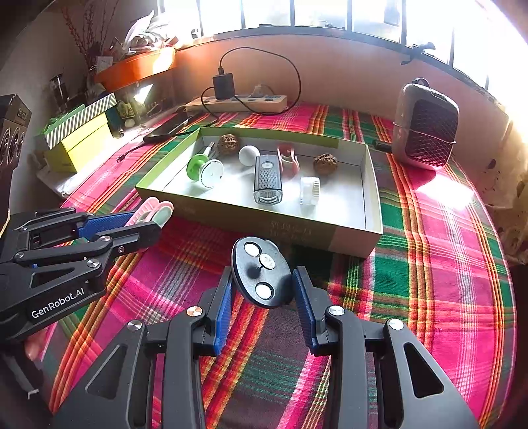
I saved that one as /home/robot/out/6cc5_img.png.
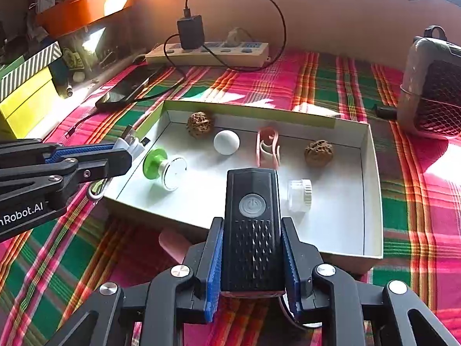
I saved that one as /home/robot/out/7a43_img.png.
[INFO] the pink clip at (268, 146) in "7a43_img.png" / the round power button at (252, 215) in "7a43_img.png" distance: 5.4 inches
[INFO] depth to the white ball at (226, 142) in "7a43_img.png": 9.5 inches
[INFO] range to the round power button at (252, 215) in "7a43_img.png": 4.4 inches
